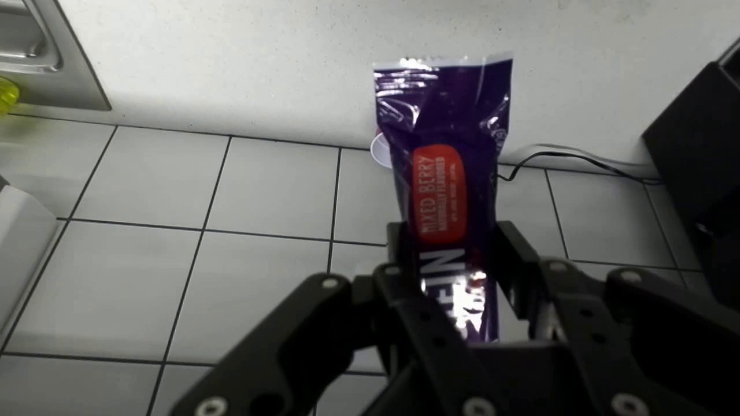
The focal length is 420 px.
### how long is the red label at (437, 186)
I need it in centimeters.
about 3.6 cm

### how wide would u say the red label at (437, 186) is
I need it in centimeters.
about 1.9 cm

